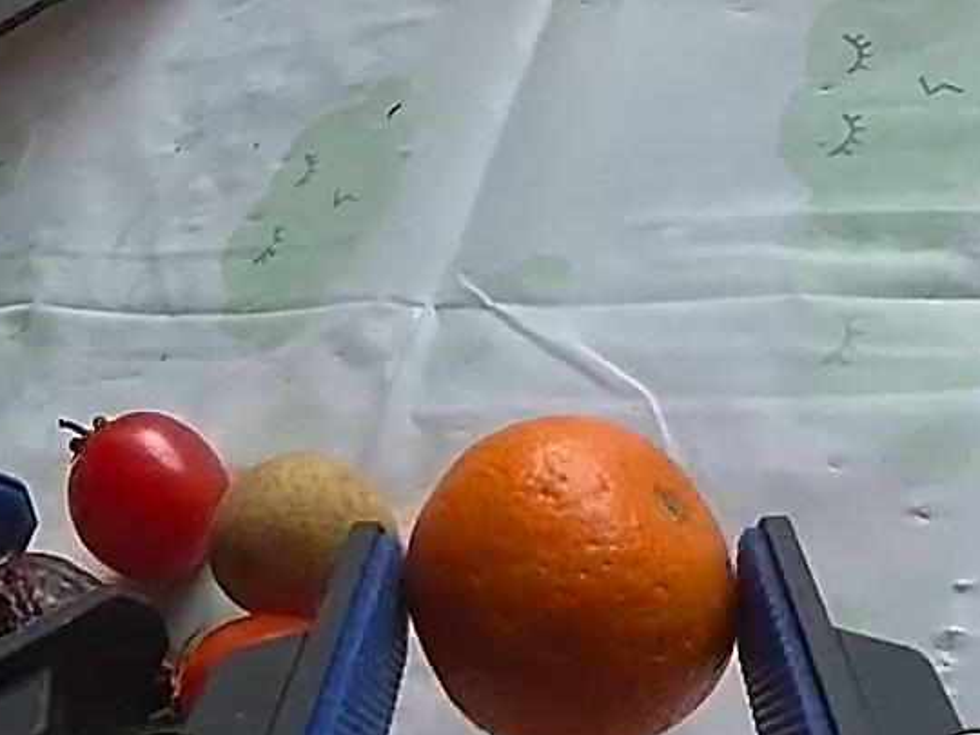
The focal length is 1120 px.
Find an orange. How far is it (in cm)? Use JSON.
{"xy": [565, 556], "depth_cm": 11.0}
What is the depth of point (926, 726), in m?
0.085
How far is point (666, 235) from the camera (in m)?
0.194
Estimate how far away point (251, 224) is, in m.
0.243
